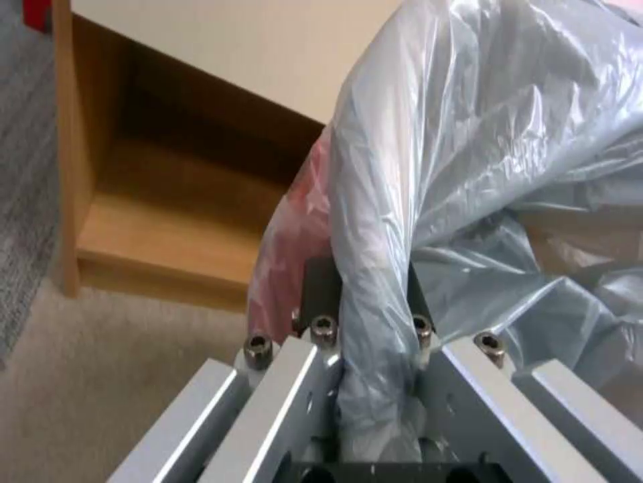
How much deeper does the surface at (185, 80) sit in the image than the surface at (445, 409)?
1) 48 cm
2) 69 cm
1
How much deeper does the open shelf near (161, 221) sit in the image than the surface at (31, 447)?
1) 12 cm
2) 33 cm
3) 54 cm
4) 20 cm
1
How much deeper does the surface at (119, 396) sit in the image than the surface at (78, 123)?
1) 6 cm
2) 10 cm
1
How much deeper does the surface at (250, 143) sit in the image than the surface at (55, 459)?
1) 140 cm
2) 66 cm
3) 31 cm
4) 15 cm
3
